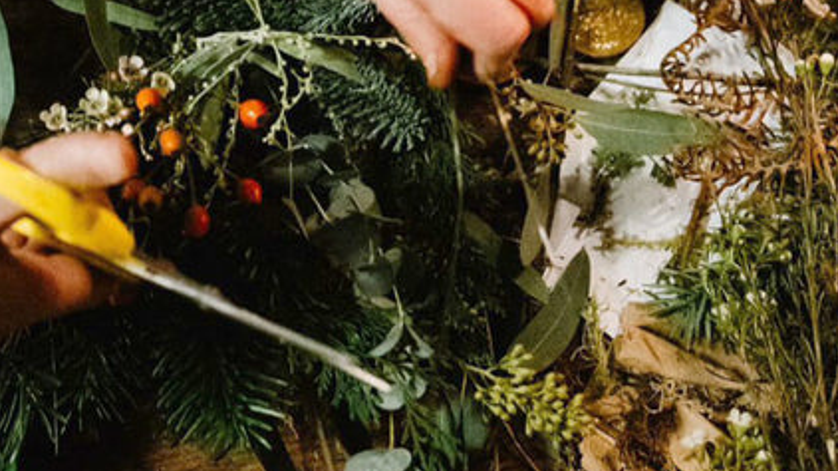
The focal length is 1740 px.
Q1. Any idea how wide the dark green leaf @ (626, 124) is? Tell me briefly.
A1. The dark green leaf @ (626, 124) is approximately 2.0 centimeters in width.

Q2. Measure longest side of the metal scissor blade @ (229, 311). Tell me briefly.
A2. Physically, the metal scissor blade @ (229, 311) is about 12.6 centimeters in length.

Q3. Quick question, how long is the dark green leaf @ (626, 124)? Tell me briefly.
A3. The estimate for the length of the dark green leaf @ (626, 124) is 8.1 centimeters.

